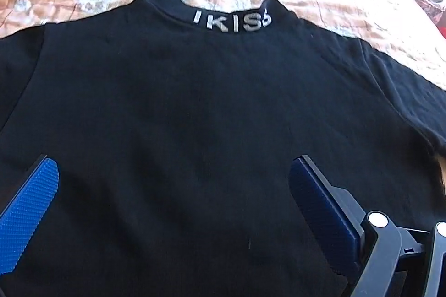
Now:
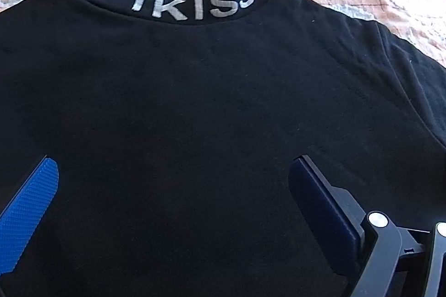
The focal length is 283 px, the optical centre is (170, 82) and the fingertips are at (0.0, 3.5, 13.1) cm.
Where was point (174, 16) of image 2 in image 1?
[220, 28]
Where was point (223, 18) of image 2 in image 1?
[251, 31]
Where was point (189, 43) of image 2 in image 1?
[230, 45]
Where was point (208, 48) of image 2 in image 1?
[242, 49]
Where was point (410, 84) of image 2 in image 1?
[384, 81]
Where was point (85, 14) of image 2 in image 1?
[163, 22]
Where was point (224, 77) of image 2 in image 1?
[253, 66]
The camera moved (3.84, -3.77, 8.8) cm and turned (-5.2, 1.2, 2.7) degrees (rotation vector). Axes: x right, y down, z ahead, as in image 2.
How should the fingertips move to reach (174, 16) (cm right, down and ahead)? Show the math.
In image 1: (220, 28)
Lens distortion: small
Without the rotation = (220, 28) rotated by (5.2, -1.2, -2.7) degrees = (212, -1)
Shift in x = 212 - 174 = 38 px
Pixels from centre = 212 - 170 = 42 px
Depth = (focal length * move right - pixels from centre * move ahead) / shift = (283 * 3.84 - 42 * 8.8) / 38 = (1086.72 - 369.6) / 38 = 717.12 / 38 = 18.9 cm
Right of the camera = (x - centre x) * depth / focal length = (174 - 170) * 18.9 / 283 = 0.3 cm
Down from the camera = (y - centre y) * depth / focal length = (16 - 82) * 18.9 / 283 = -4.4 cm
Offset = (right, down, depth) - fingertips = (0.3, -4.4, 18.9) - (0.0, 3.5, 13.1) = (0.3, -7.9, 5.8) cm
Would the fingertips close on that exact spot? no
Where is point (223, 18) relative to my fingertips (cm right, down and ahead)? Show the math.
In image 1: (251, 31)
Lens distortion: too large to triangulate
Estimated depth ≈ 19.1 cm
Right of the camera ≈ 3.7 cm
Down from the camera ≈ -4.5 cm
Offset = (right, down, depth) - fingertips = (3.7, -4.5, 19.1) - (0.0, 3.5, 13.1) = (3.7, -8.0, 6.0) cm
Would the fingertips close on that exact spot? no
